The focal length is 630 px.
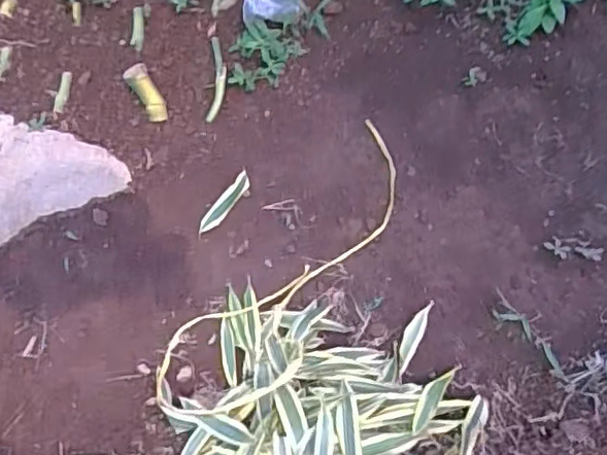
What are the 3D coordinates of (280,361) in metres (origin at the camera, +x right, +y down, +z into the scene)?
(-0.026, 0.154, 0.716)

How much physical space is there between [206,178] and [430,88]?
1.185 ft

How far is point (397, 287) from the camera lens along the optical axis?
30.31 inches

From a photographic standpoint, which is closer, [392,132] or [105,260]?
[105,260]

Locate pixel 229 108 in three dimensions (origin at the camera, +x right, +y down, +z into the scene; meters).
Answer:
(-0.110, -0.176, 0.928)

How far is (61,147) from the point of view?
0.890m

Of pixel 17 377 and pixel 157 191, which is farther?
pixel 157 191

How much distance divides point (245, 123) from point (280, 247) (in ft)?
0.705

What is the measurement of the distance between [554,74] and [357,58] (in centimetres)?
30.4

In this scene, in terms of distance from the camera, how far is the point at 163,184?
0.877 m

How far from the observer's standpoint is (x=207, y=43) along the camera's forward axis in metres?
0.992

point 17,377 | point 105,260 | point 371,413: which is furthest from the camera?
point 105,260

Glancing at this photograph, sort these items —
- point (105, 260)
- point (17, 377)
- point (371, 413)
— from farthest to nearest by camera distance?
point (105, 260)
point (17, 377)
point (371, 413)

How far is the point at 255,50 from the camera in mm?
954

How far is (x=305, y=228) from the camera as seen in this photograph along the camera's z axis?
32.77 inches

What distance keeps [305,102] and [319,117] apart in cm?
3.5

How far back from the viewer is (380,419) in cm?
63.5

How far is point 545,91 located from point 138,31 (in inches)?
25.44

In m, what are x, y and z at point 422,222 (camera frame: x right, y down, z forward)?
(0.157, -0.006, 0.830)

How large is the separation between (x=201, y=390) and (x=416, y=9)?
69.5 centimetres

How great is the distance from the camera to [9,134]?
898 millimetres

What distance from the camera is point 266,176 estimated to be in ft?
2.901

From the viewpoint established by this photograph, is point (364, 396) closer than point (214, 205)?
Yes
